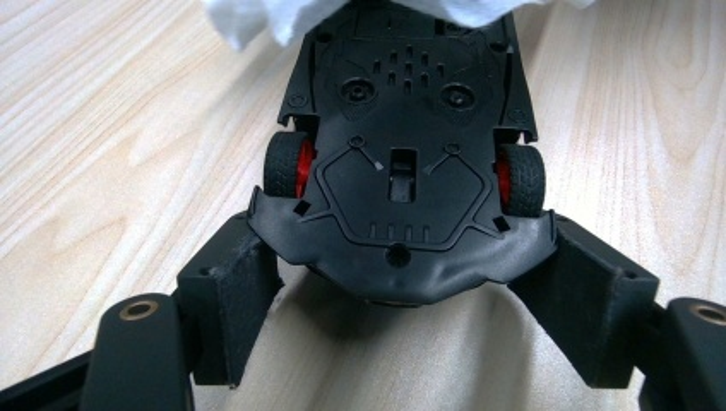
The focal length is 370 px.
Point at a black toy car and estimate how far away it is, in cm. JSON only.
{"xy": [396, 206], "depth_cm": 7.5}
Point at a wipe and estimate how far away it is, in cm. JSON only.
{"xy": [235, 29], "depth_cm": 12.0}
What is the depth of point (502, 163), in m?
0.081
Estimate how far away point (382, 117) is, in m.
0.084
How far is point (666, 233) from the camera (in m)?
0.116
